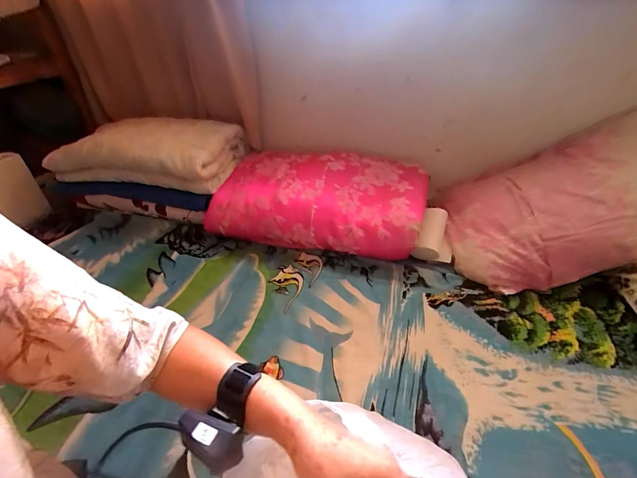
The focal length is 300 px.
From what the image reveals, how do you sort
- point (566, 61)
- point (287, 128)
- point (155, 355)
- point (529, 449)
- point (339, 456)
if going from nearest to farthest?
1. point (339, 456)
2. point (155, 355)
3. point (529, 449)
4. point (566, 61)
5. point (287, 128)

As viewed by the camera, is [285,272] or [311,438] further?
[285,272]

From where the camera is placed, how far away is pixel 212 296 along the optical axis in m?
0.71

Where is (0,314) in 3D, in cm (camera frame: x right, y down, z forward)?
(-21.3, 5.0, 20.2)

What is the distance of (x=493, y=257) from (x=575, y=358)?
0.786ft

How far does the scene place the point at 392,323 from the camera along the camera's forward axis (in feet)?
2.14

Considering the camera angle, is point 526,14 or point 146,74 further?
point 146,74

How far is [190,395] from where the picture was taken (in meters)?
0.33

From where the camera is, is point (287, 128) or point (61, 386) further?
point (287, 128)

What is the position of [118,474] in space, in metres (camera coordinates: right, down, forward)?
(-0.303, 0.358, 0.458)

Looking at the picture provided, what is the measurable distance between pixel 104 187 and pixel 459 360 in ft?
3.34

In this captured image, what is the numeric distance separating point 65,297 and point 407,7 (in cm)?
51.0

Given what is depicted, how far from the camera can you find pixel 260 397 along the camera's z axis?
296 millimetres

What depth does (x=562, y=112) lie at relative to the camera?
83.6cm

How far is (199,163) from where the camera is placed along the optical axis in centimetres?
78.2

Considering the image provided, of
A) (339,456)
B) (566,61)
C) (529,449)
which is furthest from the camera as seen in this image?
(566,61)

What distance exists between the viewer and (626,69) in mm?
710

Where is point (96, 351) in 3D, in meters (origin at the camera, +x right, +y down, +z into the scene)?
(-0.195, 0.099, 0.265)

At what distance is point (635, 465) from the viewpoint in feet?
1.50

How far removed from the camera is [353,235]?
74.9 cm

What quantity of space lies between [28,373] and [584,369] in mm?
808

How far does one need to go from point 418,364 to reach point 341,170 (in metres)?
0.53

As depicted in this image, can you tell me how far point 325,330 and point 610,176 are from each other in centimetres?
70.1
